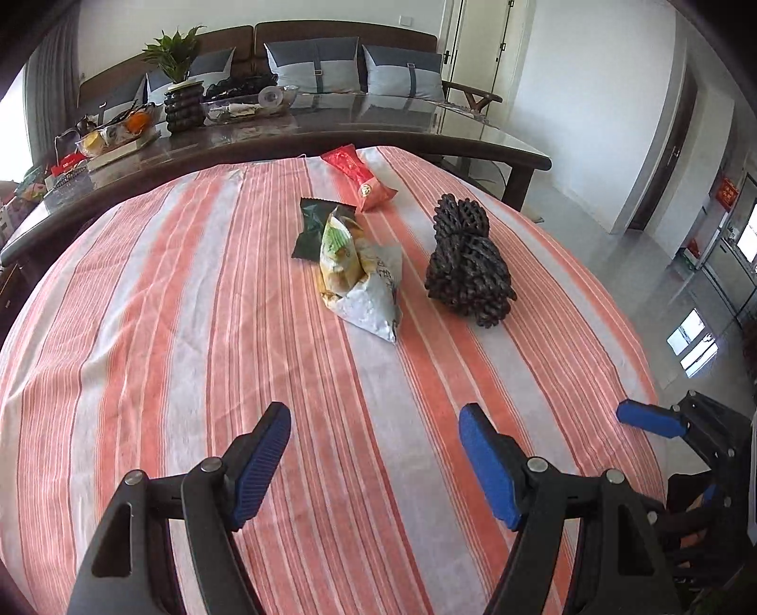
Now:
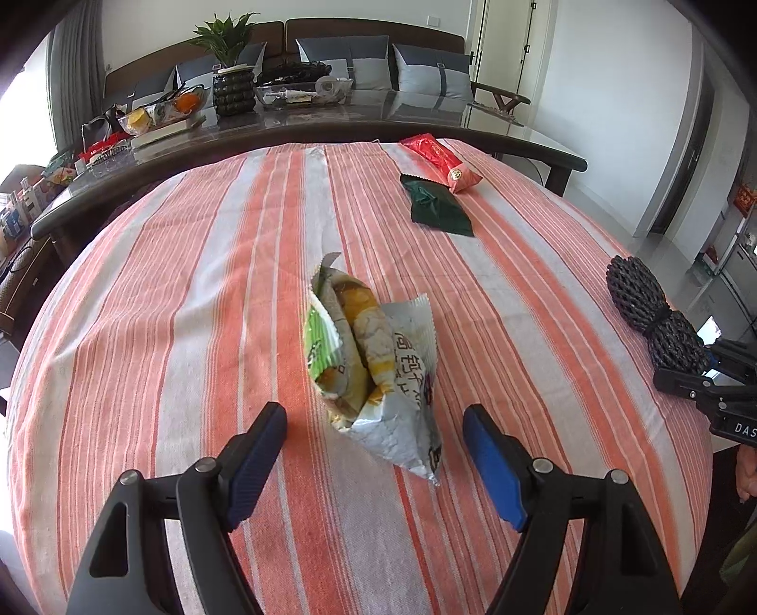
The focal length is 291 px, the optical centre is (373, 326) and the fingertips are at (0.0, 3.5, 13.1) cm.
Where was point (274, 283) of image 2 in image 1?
[152, 336]
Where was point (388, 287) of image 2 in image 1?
[240, 343]
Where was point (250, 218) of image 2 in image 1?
[152, 262]
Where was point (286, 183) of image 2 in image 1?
[194, 217]
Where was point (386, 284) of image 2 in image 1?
[239, 337]
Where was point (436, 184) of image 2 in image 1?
[338, 205]
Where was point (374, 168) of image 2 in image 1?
[283, 190]
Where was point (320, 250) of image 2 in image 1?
[195, 298]
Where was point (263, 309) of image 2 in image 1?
[140, 362]
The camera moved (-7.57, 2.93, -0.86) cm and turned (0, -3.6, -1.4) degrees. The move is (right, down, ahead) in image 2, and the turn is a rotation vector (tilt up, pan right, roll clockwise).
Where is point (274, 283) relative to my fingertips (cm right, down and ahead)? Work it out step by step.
Match in image 1: (152, 336)
Lens distortion: too large to triangulate
Depth by eye ≈ 16.7 cm
Right of the camera ≈ -6.0 cm
Down from the camera ≈ -2.6 cm
From the fingertips = (right, down, depth) − fingertips = (-6.0, -2.6, 16.7) − (0.0, 3.5, 13.1) = (-6.0, -6.1, 3.6) cm
Between the fingers? no
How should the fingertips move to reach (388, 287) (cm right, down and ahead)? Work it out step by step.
Match in image 1: (240, 343)
Lens distortion: too large to triangulate
Depth by eye ≈ 16.9 cm
Right of the camera = (x − centre x) × depth / focal length = (388 − 373) × 16.9 / 291 = 0.9 cm
Down from the camera = (y − centre y) × depth / focal length = (287 − 326) × 16.9 / 291 = -2.3 cm
From the fingertips = (right, down, depth) − fingertips = (0.9, -2.3, 16.9) − (0.0, 3.5, 13.1) = (0.9, -5.8, 3.8) cm
Between the fingers? no
